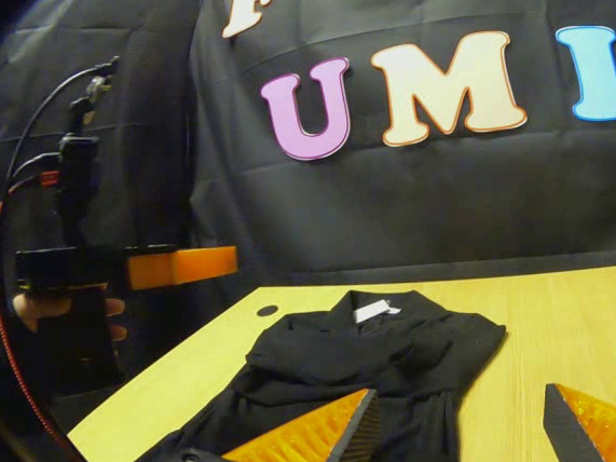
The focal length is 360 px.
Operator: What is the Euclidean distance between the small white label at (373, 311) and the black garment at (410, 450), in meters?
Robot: 0.390 m
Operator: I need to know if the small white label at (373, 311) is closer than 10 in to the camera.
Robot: no
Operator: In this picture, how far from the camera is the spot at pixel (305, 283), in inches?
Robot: 44.5 in
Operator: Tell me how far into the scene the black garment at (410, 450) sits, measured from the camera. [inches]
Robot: 11.2 in
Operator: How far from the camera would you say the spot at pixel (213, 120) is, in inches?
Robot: 45.4 in
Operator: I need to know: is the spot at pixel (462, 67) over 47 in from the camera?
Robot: no
